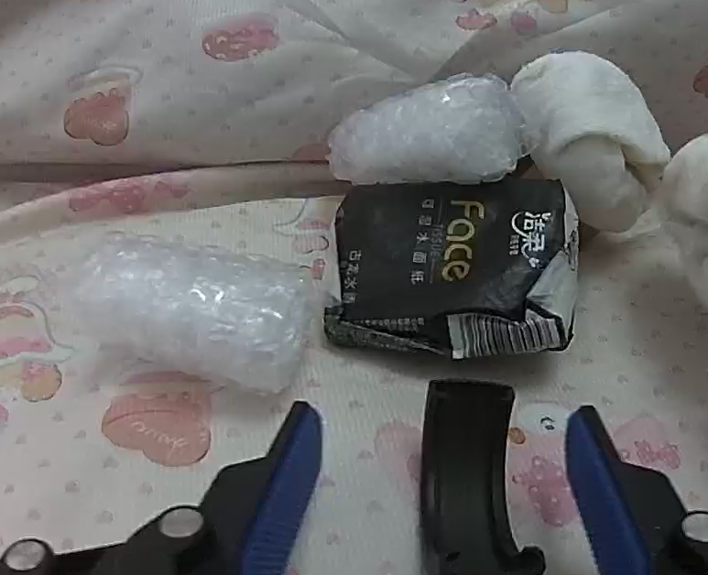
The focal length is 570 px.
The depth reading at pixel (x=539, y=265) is 5.9 inches.
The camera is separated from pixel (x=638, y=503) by 3.1 inches.
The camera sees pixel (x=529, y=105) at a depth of 6.9 inches.
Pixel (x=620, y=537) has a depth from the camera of 3.0 inches.
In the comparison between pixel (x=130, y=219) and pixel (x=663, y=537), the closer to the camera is pixel (x=663, y=537).
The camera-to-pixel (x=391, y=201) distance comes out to 7.0 inches.
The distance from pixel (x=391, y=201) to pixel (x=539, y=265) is 2.1 inches.
